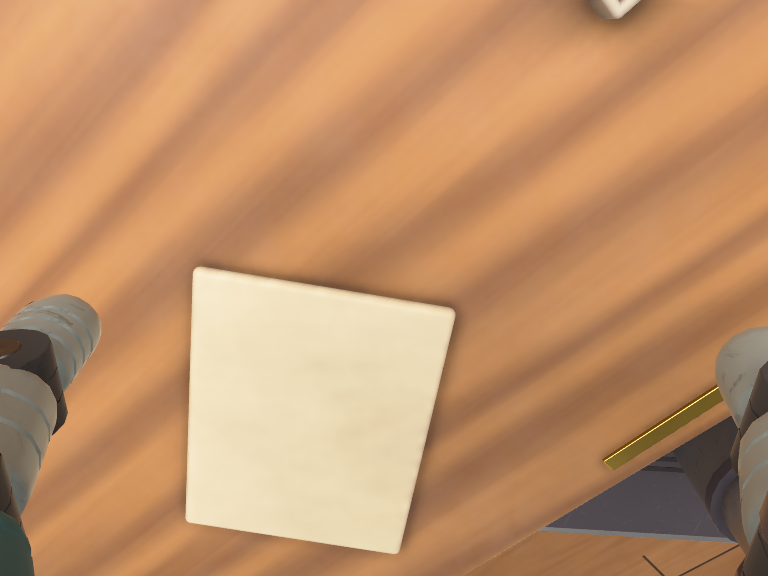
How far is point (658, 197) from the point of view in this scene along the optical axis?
28.7cm

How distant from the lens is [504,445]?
352 mm

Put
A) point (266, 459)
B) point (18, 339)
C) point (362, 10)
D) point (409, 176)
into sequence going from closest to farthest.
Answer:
point (18, 339)
point (362, 10)
point (409, 176)
point (266, 459)

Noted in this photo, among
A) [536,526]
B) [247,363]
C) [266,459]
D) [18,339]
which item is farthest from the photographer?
[536,526]

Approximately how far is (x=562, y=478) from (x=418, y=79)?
24.8 centimetres

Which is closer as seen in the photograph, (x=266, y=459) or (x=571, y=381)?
(x=571, y=381)

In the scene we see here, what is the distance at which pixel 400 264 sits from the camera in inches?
12.11

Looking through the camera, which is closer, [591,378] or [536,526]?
[591,378]

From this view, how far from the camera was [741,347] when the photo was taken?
18.8 centimetres

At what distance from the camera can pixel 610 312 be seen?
12.35 inches

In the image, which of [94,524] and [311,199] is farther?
[94,524]

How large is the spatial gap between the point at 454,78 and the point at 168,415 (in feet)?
0.820

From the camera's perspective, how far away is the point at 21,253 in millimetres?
314

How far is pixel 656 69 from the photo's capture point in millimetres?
264

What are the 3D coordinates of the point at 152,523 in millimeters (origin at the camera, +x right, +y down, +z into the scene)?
(-153, 155, 391)

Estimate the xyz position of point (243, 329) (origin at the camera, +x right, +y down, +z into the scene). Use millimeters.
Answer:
(-76, 22, 318)

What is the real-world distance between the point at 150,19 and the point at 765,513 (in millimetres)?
286

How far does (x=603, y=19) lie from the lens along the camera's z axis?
257mm

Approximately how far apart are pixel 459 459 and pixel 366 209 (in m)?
0.165

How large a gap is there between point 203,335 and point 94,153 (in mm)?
106

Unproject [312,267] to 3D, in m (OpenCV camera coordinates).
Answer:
(-0.038, -0.011, 0.310)

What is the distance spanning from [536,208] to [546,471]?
0.545ft

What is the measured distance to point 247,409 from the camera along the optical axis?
0.340m
